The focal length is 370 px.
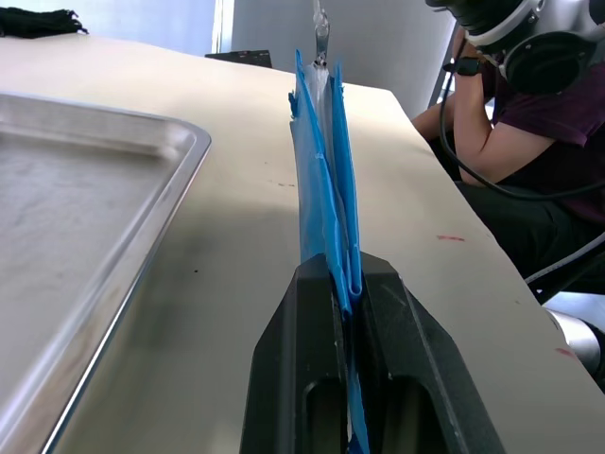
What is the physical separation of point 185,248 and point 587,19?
33.3 centimetres

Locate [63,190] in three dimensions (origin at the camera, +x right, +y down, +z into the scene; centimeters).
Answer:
(-15.7, -2.4, 23.6)

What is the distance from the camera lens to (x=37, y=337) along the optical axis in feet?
0.468

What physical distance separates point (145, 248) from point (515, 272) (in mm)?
216

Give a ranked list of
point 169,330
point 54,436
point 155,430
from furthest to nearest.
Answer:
point 169,330, point 155,430, point 54,436

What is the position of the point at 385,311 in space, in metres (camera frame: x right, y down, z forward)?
(0.014, 0.015, 0.067)

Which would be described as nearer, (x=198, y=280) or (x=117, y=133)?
(x=198, y=280)

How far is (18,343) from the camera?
5.55 inches

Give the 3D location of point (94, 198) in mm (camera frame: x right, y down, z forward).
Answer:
(-134, -18, 232)

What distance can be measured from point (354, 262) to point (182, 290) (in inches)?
4.72

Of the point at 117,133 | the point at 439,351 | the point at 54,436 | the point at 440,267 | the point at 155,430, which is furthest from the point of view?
the point at 117,133

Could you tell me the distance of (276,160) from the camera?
1.047ft

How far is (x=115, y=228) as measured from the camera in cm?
20.6

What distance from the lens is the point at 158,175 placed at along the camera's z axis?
0.262m

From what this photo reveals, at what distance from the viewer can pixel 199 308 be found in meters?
0.166

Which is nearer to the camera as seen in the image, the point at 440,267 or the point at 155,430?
the point at 155,430

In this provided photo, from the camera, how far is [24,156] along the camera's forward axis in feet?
0.879

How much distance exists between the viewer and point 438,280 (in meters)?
0.214

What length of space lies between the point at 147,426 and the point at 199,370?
2.6 centimetres

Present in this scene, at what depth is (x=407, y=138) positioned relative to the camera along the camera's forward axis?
443 mm

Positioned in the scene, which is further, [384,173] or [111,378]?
[384,173]

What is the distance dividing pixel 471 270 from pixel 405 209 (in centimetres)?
7.5

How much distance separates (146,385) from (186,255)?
2.97 inches
